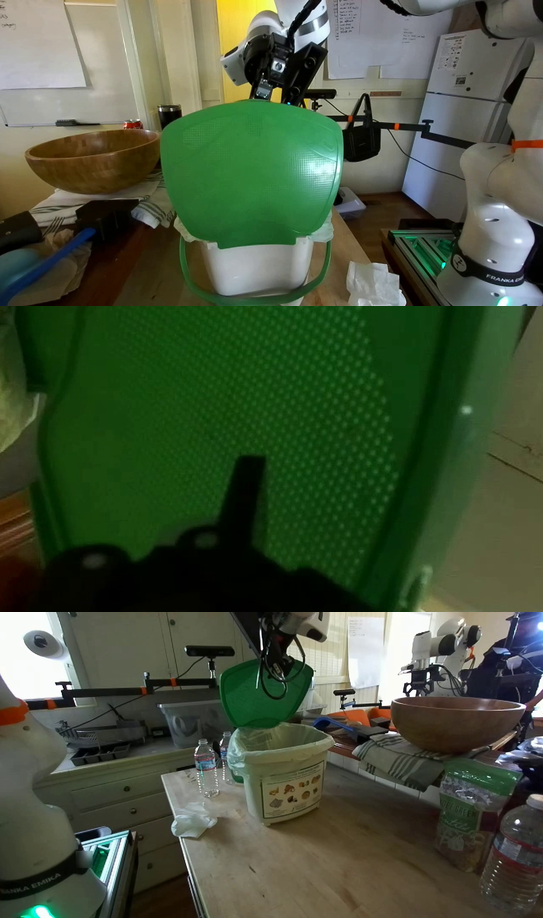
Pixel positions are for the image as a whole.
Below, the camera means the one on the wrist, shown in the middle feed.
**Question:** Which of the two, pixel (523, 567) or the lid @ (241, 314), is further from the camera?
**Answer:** Pixel (523, 567).

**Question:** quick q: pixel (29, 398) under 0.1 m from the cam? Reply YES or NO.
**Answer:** NO.

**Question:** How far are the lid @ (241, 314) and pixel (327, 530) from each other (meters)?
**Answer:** Roughly 0.069 m.

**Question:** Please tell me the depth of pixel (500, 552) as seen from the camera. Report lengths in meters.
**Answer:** Roughly 1.220 m.

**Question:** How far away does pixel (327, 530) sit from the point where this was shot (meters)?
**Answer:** Roughly 0.165 m.

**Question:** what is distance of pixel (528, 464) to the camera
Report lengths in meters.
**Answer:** Roughly 1.169 m.

